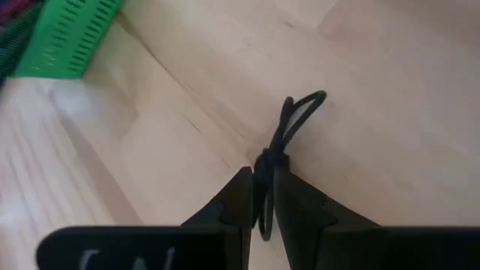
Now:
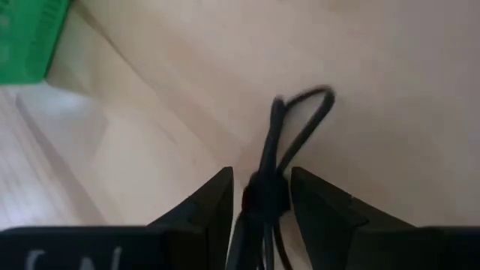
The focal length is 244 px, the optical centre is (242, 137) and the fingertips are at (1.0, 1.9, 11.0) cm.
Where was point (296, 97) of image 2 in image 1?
[302, 98]
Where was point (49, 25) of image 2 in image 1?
[94, 32]
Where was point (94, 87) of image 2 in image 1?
[129, 86]
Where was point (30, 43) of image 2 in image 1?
[77, 45]
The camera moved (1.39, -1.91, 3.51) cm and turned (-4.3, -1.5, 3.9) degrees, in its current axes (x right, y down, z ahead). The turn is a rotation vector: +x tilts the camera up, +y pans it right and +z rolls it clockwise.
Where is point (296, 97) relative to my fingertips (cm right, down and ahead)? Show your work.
In image 1: (302, 98)
Lens distortion: small
Corrected for the turn = (302, 98) rotated by (4.3, 1.5, -3.9) degrees = (306, 74)
Parallax in y = 74 - 97 = -23 px
Pixels from centre = 74 - 137 = -63 px
Depth = (focal length * move down - pixels from centre * move ahead) / parallax = (244 * (-1.91) - (-63) * 3.51) / (-23) = (-466.04 - (-221.13)) / (-23) = -244.91 / (-23) = 10.6 cm
Right of the camera = (x - centre x) * depth / focal length = (296 - 242) * 10.6 / 244 = 2.3 cm
Down from the camera = (y - centre y) * depth / focal length = (97 - 137) * 10.6 / 244 = -1.7 cm
From the fingertips = (right, down, depth) - fingertips = (2.3, -1.7, 10.6) - (1.0, 1.9, 11.0) = (1.3, -3.6, -0.4) cm
If I closed now, would that point be between the fingertips? no
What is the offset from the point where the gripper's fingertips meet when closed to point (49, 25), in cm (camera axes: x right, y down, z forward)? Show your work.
In image 1: (94, 32)
Lens distortion: small
Corrected for the turn = (94, 32) rotated by (4.3, 1.5, -3.9) degrees = (90, 22)
Parallax in x = 90 - 49 = 41 px
Pixels from centre = 90 - 242 = -152 px
Depth = (focal length * move right - pixels from centre * move ahead) / parallax = (244 * 1.39 - (-152) * 3.51) / 41 = (339.16 - (-533.52)) / 41 = 872.68 / 41 = 21.3 cm
Right of the camera: about -17.1 cm
Down from the camera: about -9.9 cm
From the fingertips = (right, down, depth) - fingertips = (-17.1, -9.9, 21.3) - (1.0, 1.9, 11.0) = (-18.1, -11.8, 10.3) cm
If I closed now, would that point be between the fingertips? no
